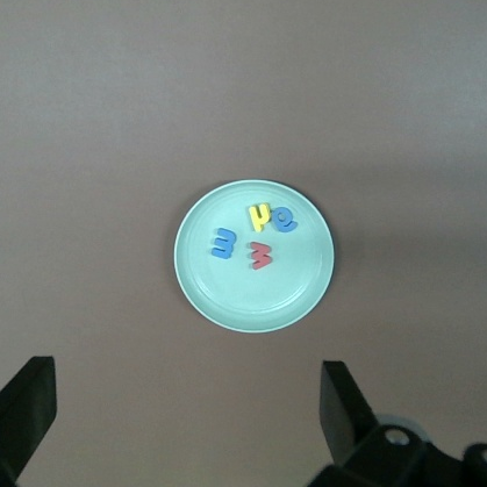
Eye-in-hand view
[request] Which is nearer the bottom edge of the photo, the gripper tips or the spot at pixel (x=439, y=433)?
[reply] The spot at pixel (x=439, y=433) is nearer the bottom of the photo than the gripper tips.
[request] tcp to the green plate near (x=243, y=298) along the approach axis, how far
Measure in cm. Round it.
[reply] Around 42 cm forward.
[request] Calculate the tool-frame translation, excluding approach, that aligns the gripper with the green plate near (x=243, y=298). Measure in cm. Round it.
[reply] Move 4 cm to the right and 9 cm down.
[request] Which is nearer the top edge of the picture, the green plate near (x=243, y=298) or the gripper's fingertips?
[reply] The green plate near (x=243, y=298) is nearer the top of the picture than the gripper's fingertips.
